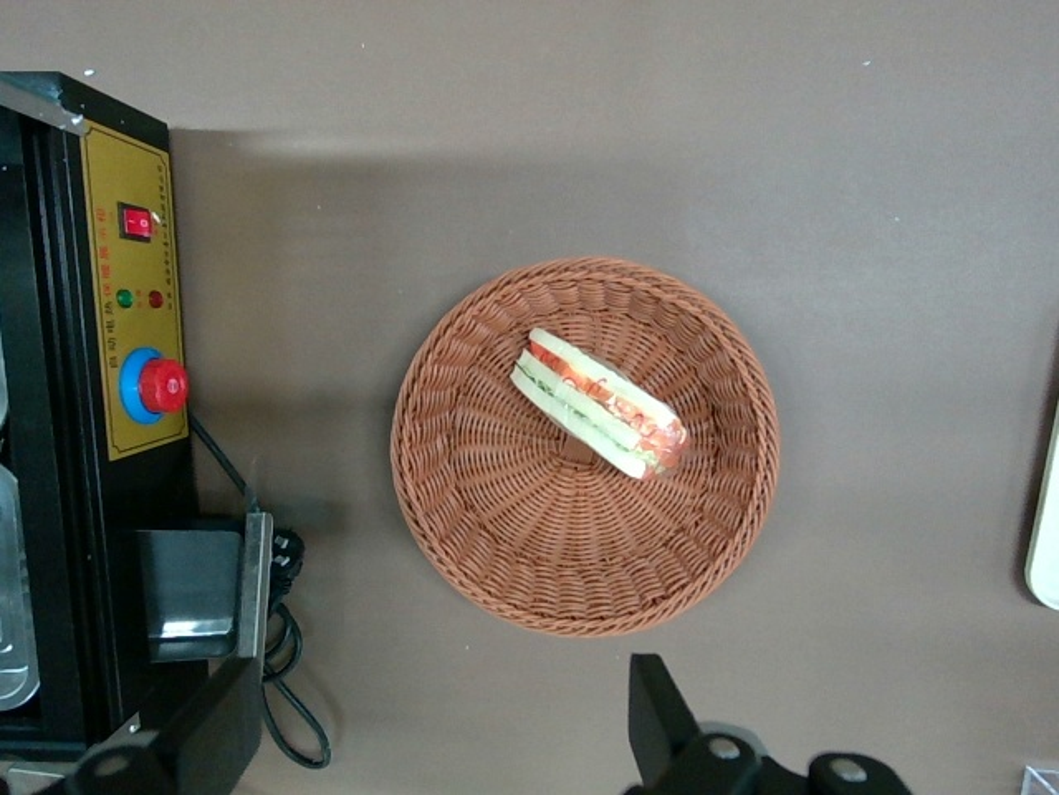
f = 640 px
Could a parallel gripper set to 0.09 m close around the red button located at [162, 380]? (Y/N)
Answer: Y
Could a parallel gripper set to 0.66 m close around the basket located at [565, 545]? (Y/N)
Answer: Y
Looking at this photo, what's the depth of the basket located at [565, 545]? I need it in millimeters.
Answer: 539 mm or so.
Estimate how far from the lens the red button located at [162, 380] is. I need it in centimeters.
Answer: Close to 48.0 cm.
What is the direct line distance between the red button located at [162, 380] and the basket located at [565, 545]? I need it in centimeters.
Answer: Close to 33.9 cm.
